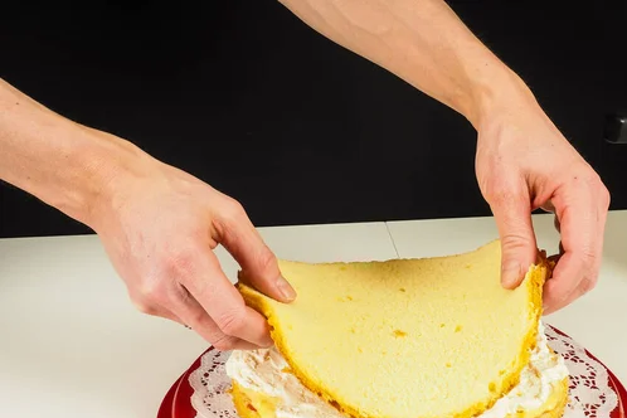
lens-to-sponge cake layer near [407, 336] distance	1089 mm.
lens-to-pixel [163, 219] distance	999 mm.
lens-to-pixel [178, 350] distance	1273 mm.
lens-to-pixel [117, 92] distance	1467 mm.
